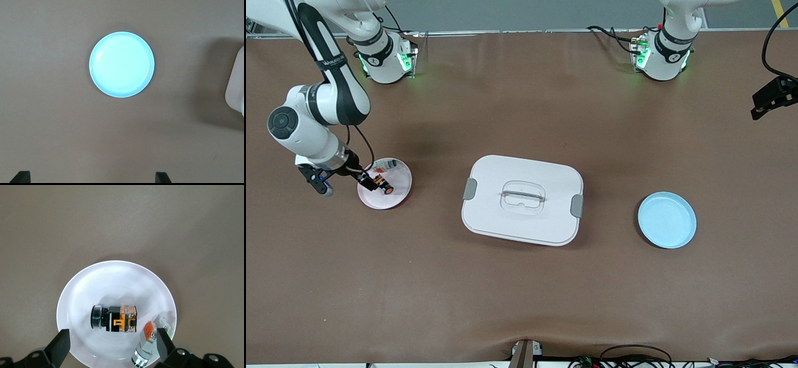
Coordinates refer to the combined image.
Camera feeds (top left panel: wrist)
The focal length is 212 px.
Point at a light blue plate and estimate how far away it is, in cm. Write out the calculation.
Pixel: (122, 64)
Edges: (89, 64), (154, 64)
Span in the image = 154 - 89 = 65 px
Physical span ~ 18.7 cm
Distance = focal length * physical span / span in the image = 212 * 18.7 / 65 = 61.0 cm
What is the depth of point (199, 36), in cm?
59.8
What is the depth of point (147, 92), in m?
0.633
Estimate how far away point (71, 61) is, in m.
0.625
